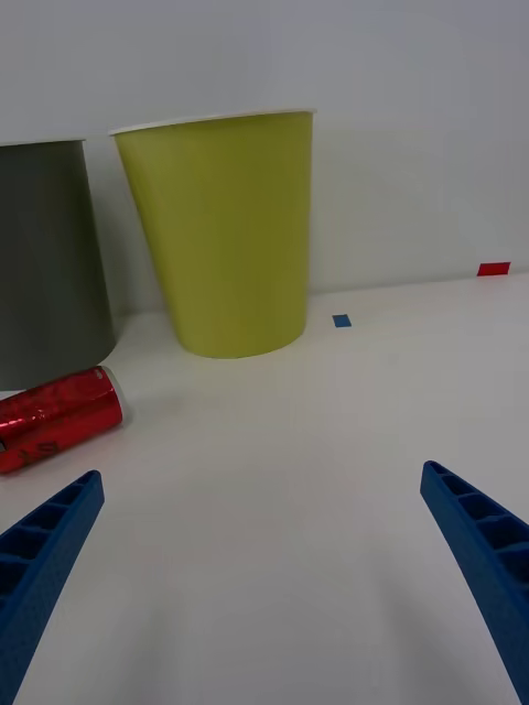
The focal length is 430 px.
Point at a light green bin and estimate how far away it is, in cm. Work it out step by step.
Pixel: (226, 232)
Endpoints: (212, 119), (235, 358)
Apparent size = sqrt((235 - 212)^2 + (358 - 119)^2) = 240 px
Real size: about 22.7 cm
Distance = focal length * real size / apparent size = 430 * 22.7 / 240 = 40.7 cm
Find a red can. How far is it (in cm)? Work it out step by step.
Pixel: (50, 419)
Endpoints: (41, 387), (65, 450)
Apparent size = sqrt((65 - 41)^2 + (450 - 387)^2) = 67 px
Real size: about 5.3 cm
Distance = focal length * real size / apparent size = 430 * 5.3 / 67 = 34.0 cm
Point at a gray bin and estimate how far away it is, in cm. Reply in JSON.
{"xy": [45, 259], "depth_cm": 40.5}
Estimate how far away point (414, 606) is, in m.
0.211
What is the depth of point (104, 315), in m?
0.494
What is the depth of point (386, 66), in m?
0.493
